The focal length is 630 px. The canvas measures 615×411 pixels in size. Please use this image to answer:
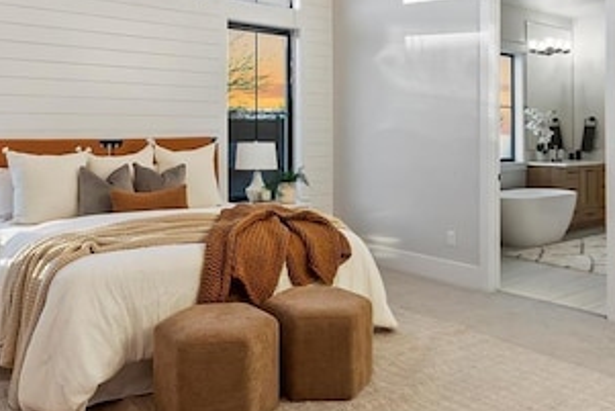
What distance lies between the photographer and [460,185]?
5102 mm

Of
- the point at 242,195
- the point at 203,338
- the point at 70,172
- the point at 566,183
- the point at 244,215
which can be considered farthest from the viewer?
the point at 566,183

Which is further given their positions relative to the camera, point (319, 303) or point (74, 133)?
point (74, 133)

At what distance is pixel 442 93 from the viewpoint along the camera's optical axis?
203 inches

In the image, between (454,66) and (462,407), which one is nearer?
(462,407)

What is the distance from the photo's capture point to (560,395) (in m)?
3.05

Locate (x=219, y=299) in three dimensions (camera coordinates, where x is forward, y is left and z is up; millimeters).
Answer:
(3050, 414, -427)

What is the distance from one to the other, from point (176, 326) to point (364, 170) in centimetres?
355

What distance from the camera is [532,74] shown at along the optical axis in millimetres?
7519

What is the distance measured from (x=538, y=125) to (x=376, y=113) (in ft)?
9.40

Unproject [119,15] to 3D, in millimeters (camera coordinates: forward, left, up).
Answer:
(4785, 1483, 1504)

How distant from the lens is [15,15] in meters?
4.29

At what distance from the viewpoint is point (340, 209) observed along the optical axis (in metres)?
6.36

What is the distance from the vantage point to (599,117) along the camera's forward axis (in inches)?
314

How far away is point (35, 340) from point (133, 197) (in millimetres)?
1448

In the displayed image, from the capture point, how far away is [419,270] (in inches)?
217

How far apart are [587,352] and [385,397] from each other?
1361 mm

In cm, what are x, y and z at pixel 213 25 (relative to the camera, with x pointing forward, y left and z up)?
(530, 82, 158)

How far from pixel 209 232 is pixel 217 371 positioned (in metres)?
0.82

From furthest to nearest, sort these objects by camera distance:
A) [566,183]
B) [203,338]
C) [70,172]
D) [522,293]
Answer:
[566,183] → [522,293] → [70,172] → [203,338]

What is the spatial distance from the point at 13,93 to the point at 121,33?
0.95 metres

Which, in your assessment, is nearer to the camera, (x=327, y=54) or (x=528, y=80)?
(x=327, y=54)

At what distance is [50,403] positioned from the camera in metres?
2.75
